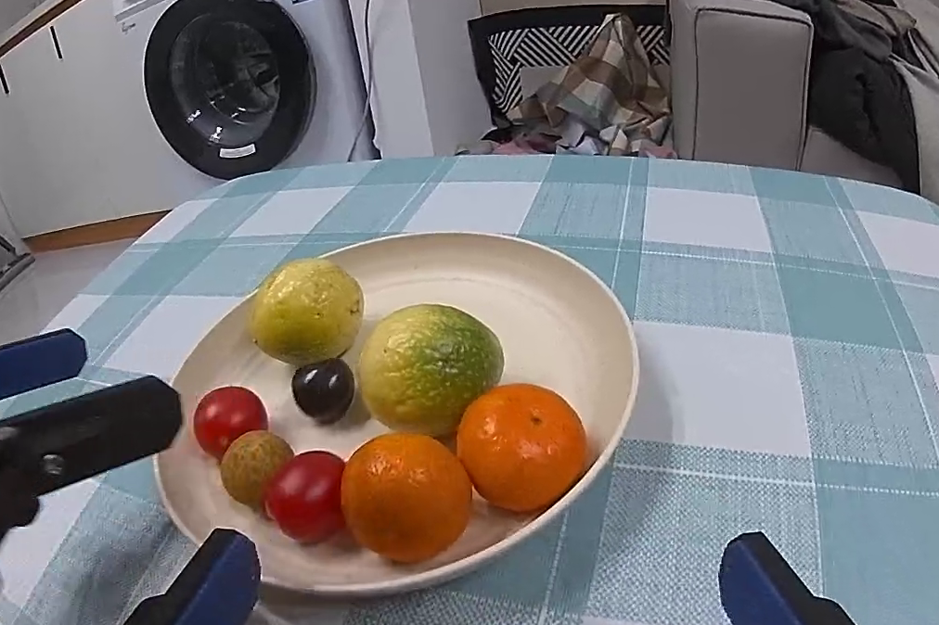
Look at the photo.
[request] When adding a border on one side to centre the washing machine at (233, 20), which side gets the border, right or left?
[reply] left
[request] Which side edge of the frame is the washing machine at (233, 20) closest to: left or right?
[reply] left
